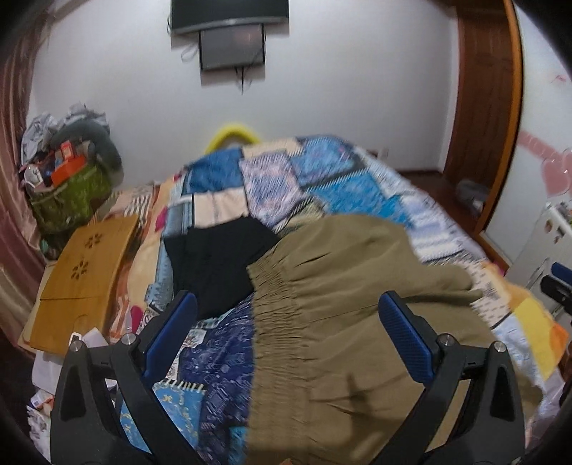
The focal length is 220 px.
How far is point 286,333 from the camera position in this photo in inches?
8.66

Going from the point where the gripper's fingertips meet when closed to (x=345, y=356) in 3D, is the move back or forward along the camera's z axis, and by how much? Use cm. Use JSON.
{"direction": "forward", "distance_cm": 4.8}

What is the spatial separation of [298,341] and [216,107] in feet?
4.75

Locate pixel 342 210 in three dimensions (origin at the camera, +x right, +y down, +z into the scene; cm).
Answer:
(11.4, -4.1, 44.5)

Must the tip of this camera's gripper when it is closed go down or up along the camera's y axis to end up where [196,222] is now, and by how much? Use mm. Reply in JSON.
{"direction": "up", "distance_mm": 55}

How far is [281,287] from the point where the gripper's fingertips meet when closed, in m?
0.16

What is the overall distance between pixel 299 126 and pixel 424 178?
1.46 m

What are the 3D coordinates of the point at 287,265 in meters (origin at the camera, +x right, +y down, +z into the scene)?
(0.001, 0.052, 0.320)

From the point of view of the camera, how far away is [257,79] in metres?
1.18

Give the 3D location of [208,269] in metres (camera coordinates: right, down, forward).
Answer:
(-0.162, 0.079, 0.427)

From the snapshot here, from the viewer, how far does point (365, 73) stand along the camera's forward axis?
4.170 feet

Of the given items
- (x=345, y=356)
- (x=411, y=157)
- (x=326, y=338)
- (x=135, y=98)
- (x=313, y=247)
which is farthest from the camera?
(x=411, y=157)

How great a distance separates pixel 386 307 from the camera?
0.10 metres

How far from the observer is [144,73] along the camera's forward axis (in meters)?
0.92

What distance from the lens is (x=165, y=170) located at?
1366 millimetres

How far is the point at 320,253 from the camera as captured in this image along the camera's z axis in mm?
319

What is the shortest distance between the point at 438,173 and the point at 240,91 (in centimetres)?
219.2

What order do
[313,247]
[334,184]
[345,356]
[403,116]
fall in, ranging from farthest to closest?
[403,116] > [334,184] > [313,247] > [345,356]

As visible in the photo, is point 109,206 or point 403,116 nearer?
point 109,206

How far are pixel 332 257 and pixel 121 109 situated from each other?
1.62 meters

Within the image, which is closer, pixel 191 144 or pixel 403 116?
pixel 191 144

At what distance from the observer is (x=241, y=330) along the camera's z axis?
0.876 feet

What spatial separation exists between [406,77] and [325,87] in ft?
2.63

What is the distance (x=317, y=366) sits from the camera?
6.86 inches

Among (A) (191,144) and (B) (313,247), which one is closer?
(B) (313,247)

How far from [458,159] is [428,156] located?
1.166 ft

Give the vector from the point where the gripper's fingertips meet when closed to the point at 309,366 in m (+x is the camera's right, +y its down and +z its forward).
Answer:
(0.021, 0.092, 0.046)
